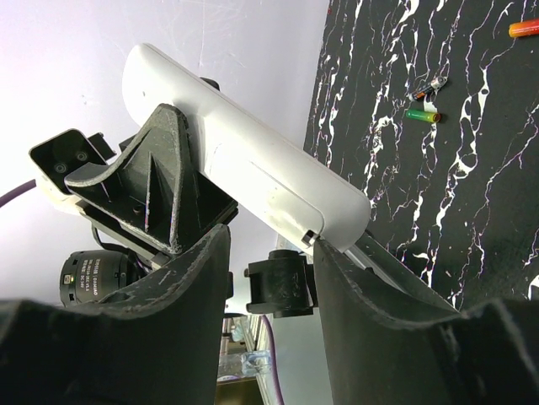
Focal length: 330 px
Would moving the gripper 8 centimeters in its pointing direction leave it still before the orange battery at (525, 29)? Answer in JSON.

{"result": true}

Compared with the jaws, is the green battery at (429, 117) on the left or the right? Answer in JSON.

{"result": "right"}

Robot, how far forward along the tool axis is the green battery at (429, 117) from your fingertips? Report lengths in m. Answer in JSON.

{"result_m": 0.21}

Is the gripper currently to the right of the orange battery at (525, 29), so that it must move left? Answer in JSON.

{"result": false}

